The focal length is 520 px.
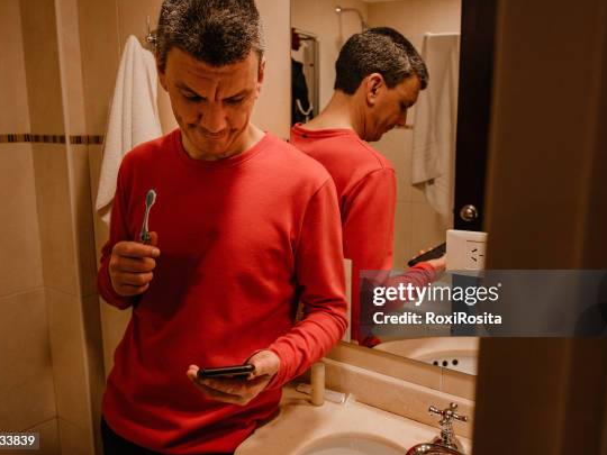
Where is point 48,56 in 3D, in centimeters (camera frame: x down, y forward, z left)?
(-47, 142, 70)

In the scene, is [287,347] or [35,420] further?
[35,420]

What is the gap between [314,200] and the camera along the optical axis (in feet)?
3.35

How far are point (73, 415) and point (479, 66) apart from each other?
1531 mm

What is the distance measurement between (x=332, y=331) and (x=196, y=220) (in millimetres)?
349

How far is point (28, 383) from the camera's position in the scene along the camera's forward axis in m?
1.62

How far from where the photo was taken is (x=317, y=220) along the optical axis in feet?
3.34

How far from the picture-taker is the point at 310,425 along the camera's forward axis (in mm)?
1138

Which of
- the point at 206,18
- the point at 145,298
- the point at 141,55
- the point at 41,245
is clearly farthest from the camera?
the point at 41,245

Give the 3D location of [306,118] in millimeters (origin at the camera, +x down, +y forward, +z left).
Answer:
(-259, 1226, -7)

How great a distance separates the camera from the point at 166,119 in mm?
1381

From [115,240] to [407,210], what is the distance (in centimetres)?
65

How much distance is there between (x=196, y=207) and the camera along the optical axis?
3.37ft

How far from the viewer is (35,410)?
1642 mm

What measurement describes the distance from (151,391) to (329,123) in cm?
70

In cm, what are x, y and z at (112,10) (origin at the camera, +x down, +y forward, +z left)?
(-58, 137, 51)

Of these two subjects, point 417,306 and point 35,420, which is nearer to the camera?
point 417,306

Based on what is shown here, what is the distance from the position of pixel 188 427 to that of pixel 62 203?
797 millimetres

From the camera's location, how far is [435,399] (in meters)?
1.12

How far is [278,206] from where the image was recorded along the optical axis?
1.00 metres

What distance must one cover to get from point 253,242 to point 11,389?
1086 millimetres

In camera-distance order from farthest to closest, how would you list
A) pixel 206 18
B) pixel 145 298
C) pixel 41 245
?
pixel 41 245 → pixel 145 298 → pixel 206 18

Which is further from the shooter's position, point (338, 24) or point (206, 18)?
point (338, 24)
